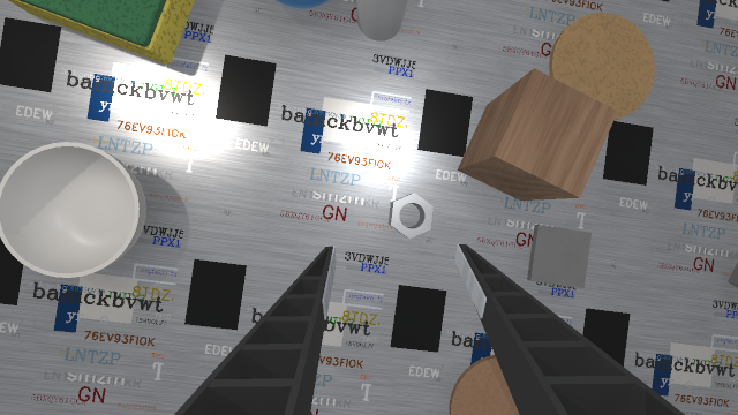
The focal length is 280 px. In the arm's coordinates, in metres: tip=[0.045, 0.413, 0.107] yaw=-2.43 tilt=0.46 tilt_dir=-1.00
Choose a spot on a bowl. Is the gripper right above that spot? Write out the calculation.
Bowl: at (69, 210)
Spot straight below the gripper: (374, 232)
Gap right in the image: about -0.237 m
Gap up in the image: about 0.021 m
Image right, in the arm's axes = (cos(yaw), sin(yaw)) = (cos(-2.43), sin(-2.43)) = (-0.757, -0.653)
Image up, in the arm's axes = (-sin(yaw), cos(yaw)) = (0.653, -0.757)
Move = gap right * image right + gap up * image up = -0.237 * (-0.757, -0.653) + 0.021 * (0.653, -0.757) = (0.193, 0.139) m
New position = tip + move = (0.045, 0.413) + (0.193, 0.139) = (0.238, 0.552) m
Length of the move = sqrt(0.193^2 + 0.139^2) = 0.238 m
Lined up (within 0.02 m)? 0.238 >= 0.02, so no
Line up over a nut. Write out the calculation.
Nut: at (422, 219)
Spot straight below the gripper: (374, 232)
Gap right in the image: about 0.039 m
Gap up in the image: about 0.010 m
Image right, in the arm's axes = (cos(yaw), sin(yaw)) = (cos(-2.43), sin(-2.43)) = (-0.757, -0.653)
Image up, in the arm's axes = (-sin(yaw), cos(yaw)) = (0.653, -0.757)
Move = gap right * image right + gap up * image up = 0.039 * (-0.757, -0.653) + 0.010 * (0.653, -0.757) = (-0.023, -0.033) m
New position = tip + move = (0.045, 0.413) + (-0.023, -0.033) = (0.022, 0.380) m
Length of the move = sqrt((-0.023)^2 + (-0.033)^2) = 0.040 m
Lined up to begin with (within 0.02 m)? 0.040 >= 0.02, so no
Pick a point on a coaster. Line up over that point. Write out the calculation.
Coaster: at (482, 391)
Spot straight below the gripper: (374, 232)
Gap right in the image: about 0.091 m
Gap up in the image: about -0.137 m
Image right, in the arm's axes = (cos(yaw), sin(yaw)) = (cos(-2.43), sin(-2.43)) = (-0.757, -0.653)
Image up, in the arm's axes = (-sin(yaw), cos(yaw)) = (0.653, -0.757)
Move = gap right * image right + gap up * image up = 0.091 * (-0.757, -0.653) + (-0.137) * (0.653, -0.757) = (-0.158, 0.044) m
New position = tip + move = (0.045, 0.413) + (-0.158, 0.044) = (-0.113, 0.457) m
Length of the move = sqrt((-0.158)^2 + 0.044^2) = 0.164 m
Lined up to begin with (within 0.02 m)? 0.164 >= 0.02, so no
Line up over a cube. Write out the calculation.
Cube: at (537, 140)
Spot straight below the gripper: (374, 232)
Gap right in the image: about 0.101 m
Gap up in the image: about 0.062 m
Image right, in the arm's axes = (cos(yaw), sin(yaw)) = (cos(-2.43), sin(-2.43)) = (-0.757, -0.653)
Image up, in the arm's axes = (-sin(yaw), cos(yaw)) = (0.653, -0.757)
Move = gap right * image right + gap up * image up = 0.101 * (-0.757, -0.653) + 0.062 * (0.653, -0.757) = (-0.036, -0.113) m
New position = tip + move = (0.045, 0.413) + (-0.036, -0.113) = (0.009, 0.300) m
Length of the move = sqrt((-0.036)^2 + (-0.113)^2) = 0.119 m
Lined up to begin with (within 0.02 m)? 0.119 >= 0.02, so no
